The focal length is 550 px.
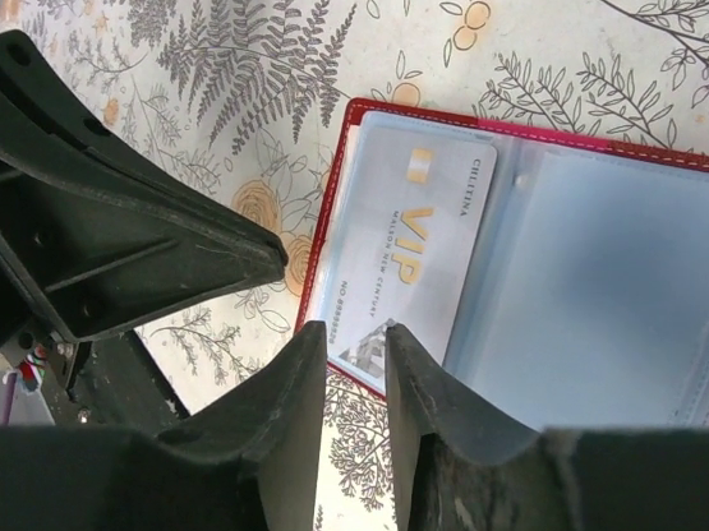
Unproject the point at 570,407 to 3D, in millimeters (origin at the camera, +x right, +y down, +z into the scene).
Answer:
(60, 40, 152)

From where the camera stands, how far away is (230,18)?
0.277m

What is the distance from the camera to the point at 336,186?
0.727ft

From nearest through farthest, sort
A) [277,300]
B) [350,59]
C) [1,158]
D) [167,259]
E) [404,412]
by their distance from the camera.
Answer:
[404,412], [1,158], [167,259], [350,59], [277,300]

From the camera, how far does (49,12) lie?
17.66 inches

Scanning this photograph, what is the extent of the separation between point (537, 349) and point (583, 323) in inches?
0.60

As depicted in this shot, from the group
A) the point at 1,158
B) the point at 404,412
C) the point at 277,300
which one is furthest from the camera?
the point at 277,300

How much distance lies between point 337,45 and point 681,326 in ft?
0.542

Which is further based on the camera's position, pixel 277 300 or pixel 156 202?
pixel 277 300

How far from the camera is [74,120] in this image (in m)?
0.187

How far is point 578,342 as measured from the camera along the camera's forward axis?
15.1 centimetres

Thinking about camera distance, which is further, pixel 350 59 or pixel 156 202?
pixel 350 59

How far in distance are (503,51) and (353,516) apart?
18.0 cm

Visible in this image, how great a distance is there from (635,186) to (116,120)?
32.5cm

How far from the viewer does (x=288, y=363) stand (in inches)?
4.37

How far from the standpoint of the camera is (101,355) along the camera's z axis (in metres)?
0.367

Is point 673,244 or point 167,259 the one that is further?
point 167,259

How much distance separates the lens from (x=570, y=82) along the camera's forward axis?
0.162 meters

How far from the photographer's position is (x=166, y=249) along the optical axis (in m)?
0.188

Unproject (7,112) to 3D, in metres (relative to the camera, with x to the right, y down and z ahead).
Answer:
(-0.107, -0.047, 0.170)

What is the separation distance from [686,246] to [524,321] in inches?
1.84

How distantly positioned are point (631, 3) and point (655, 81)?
0.078 feet

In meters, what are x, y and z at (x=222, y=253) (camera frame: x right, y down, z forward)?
(-0.044, -0.004, 0.187)
